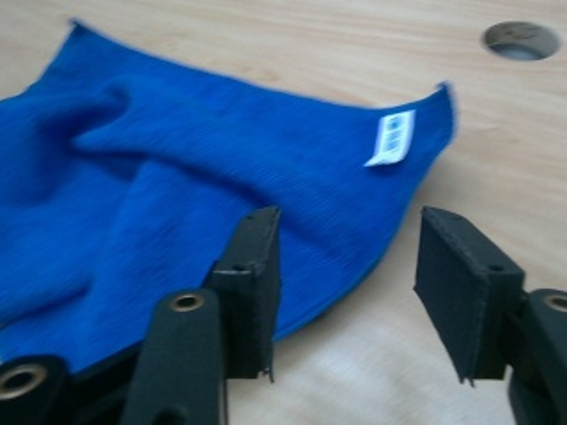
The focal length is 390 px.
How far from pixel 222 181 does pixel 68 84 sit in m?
0.17

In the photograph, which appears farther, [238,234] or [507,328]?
[238,234]

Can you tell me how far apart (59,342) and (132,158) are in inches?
3.93

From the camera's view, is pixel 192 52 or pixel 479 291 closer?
pixel 479 291

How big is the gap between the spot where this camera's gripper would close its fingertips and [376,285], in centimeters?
6.4

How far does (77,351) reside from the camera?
0.15m

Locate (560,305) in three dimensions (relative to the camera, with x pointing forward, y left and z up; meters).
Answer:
(0.062, -0.048, -0.016)

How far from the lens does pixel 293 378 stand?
0.15 meters

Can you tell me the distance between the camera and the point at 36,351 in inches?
6.33

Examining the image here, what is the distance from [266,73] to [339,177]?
11.7 centimetres

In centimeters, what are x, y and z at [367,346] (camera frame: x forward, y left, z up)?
(15.1, -3.4, -5.3)

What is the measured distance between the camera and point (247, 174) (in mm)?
176

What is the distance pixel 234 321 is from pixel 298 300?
0.09 m

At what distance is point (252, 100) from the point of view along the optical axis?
9.78 inches

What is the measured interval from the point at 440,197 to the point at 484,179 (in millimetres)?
26

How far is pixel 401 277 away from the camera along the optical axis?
6.51 inches

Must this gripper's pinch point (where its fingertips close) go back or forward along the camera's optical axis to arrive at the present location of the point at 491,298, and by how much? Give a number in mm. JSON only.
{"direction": "back", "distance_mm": 45}

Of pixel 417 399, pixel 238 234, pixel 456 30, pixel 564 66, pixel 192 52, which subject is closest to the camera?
pixel 238 234

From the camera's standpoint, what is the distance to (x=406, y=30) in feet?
0.91

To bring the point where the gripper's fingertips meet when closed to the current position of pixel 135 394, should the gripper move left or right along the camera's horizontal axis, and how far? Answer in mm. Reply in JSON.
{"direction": "left", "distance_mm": 38}

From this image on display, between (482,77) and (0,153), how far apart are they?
0.28 metres

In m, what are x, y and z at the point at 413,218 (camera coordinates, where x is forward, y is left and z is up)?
(0.182, -0.063, -0.003)

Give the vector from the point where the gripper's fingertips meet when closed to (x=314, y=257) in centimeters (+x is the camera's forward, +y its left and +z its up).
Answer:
(6.4, 0.4, -1.4)

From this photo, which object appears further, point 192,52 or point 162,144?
point 192,52

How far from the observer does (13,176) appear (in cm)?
21.3

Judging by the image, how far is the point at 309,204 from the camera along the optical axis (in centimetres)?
17.3

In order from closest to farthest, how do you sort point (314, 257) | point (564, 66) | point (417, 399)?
point (417, 399)
point (314, 257)
point (564, 66)
